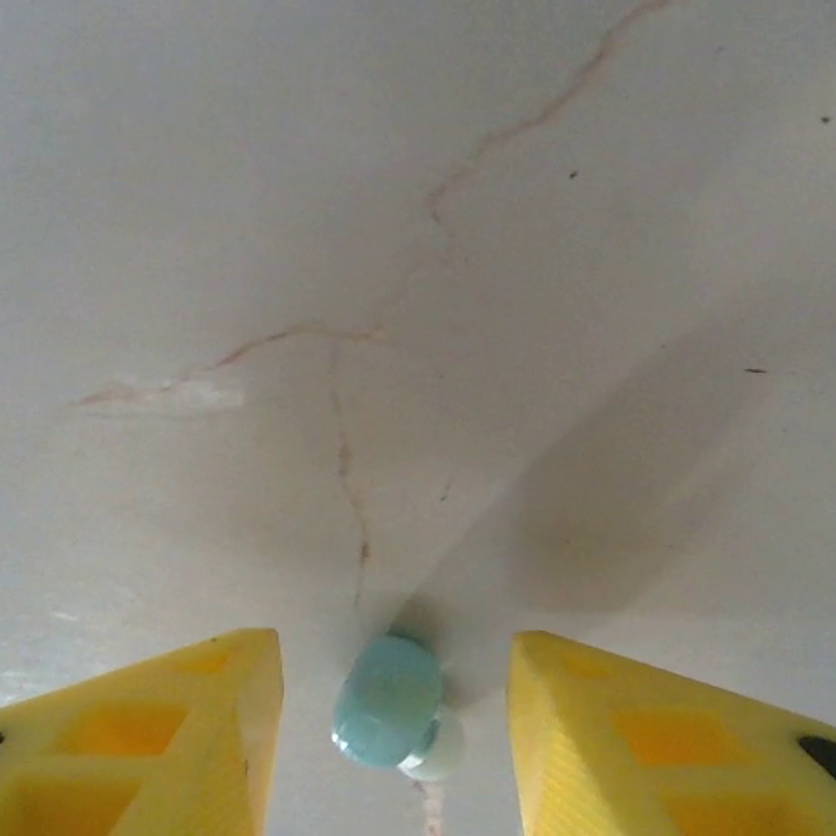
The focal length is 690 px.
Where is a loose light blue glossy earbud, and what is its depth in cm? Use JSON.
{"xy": [389, 697], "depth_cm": 10.1}
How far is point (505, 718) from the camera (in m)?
0.114
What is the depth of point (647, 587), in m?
0.095
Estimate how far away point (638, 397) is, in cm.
8.1
